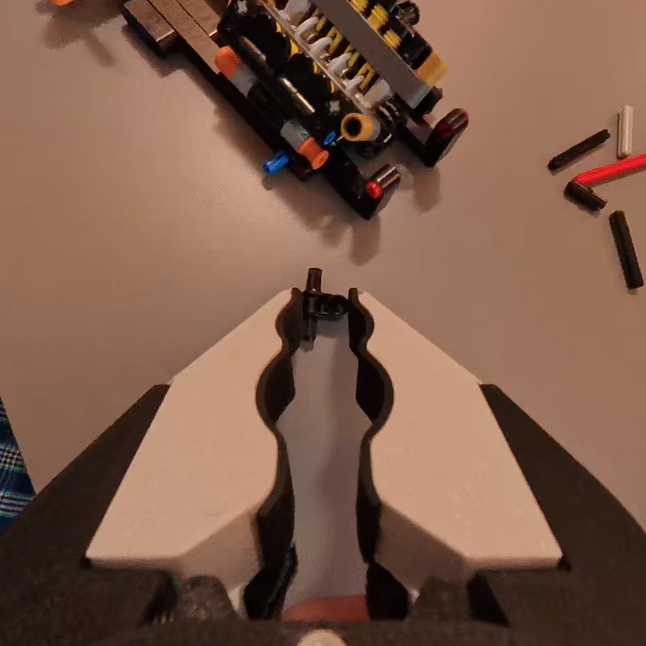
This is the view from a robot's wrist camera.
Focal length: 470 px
What's the depth to the spot at [475, 39], in cm?
19.6 centimetres
Tell me which of the spot at [537, 276] and the spot at [238, 9] sits nearer to the lens.
The spot at [238, 9]
Find the real distance, not the image one, between the spot at [238, 9] and the spot at [105, 271]. Give it in cm.
9.0 centimetres
How far from the spot at [100, 163] is the spot at [297, 139], in cm?
6.6 centimetres
Depth of the spot at [297, 139] from the viewer, in cm?
15.3 centimetres
From the camera, how far is the spot at [100, 163], in cm?
15.6 centimetres
What's the range from the camera to the spot at [78, 225], in cm?
15.0 centimetres
Tell me the distance from the viewpoint to the spot at [105, 271]. Give it in cm.
14.8 centimetres
